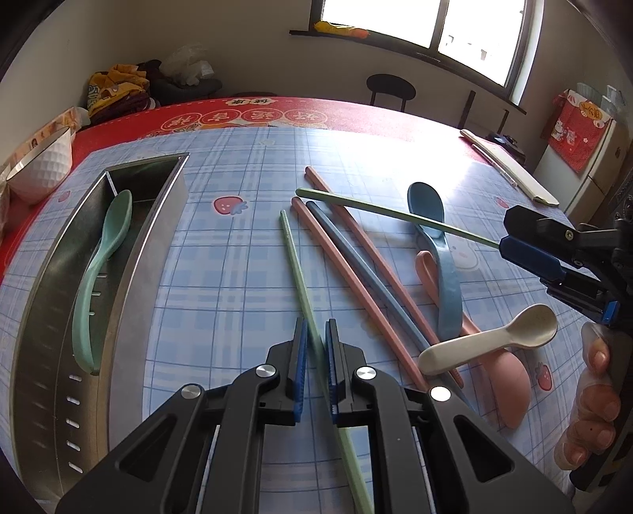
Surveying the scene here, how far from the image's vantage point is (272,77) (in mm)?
890

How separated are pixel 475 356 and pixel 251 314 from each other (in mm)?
131

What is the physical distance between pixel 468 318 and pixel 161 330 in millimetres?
194

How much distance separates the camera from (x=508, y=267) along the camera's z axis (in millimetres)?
185

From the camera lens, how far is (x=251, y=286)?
0.475 ft

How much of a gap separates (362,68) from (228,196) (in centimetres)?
115.5

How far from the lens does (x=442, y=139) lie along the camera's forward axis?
389mm

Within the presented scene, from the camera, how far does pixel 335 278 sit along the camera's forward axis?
6.13 inches

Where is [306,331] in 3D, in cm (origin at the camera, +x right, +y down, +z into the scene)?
(-0.4, 3.3, 11.5)

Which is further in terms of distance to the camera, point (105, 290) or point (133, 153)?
point (133, 153)

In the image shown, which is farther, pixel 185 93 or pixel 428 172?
pixel 185 93

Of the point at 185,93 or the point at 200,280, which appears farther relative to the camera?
the point at 185,93

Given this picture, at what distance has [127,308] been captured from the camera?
88mm

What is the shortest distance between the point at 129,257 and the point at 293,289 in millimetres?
97

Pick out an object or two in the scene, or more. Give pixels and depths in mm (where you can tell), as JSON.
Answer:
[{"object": "pink spoon", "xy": [506, 380], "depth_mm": 100}, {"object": "stool", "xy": [390, 89], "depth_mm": 905}, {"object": "steel utensil tray", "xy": [146, 237], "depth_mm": 109}, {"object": "blue chopstick", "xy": [364, 273], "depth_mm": 156}, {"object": "pen", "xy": [493, 163], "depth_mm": 361}, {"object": "white bowl", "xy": [40, 158]}]

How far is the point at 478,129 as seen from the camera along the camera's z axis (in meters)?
1.108

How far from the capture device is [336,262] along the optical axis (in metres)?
0.159

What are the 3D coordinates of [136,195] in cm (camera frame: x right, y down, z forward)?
(-16.6, -6.3, 17.7)
